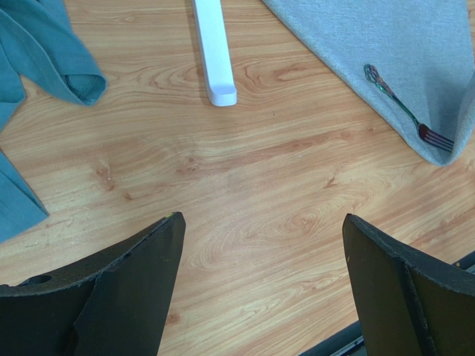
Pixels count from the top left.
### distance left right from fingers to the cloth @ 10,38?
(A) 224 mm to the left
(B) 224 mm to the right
A

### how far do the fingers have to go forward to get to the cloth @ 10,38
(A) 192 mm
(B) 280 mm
A

